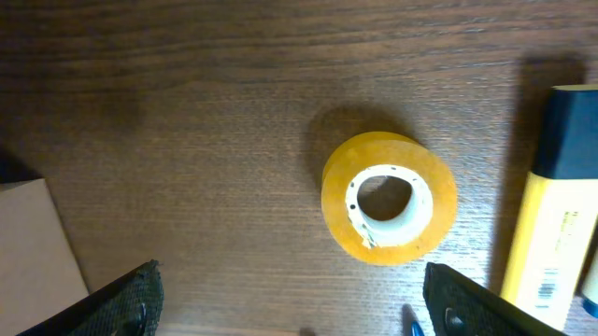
Operator: Please say if the yellow tape roll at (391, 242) is on the left or right of the tool.
Robot: I'd say right.
Operator: Determine if the end effector, advanced 10 millimeters along its pointing direction, would still be short of the yellow tape roll.
Robot: yes
